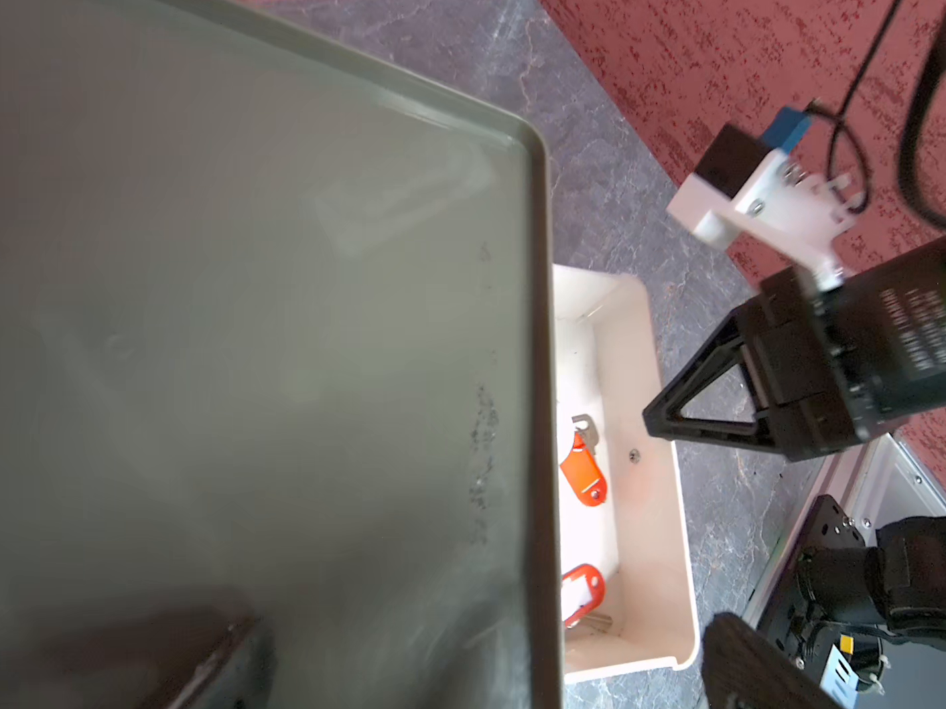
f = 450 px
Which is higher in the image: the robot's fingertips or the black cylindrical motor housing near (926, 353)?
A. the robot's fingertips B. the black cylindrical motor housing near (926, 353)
B. the black cylindrical motor housing near (926, 353)
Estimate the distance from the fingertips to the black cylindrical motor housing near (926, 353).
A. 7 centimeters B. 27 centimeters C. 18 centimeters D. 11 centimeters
C. 18 centimeters
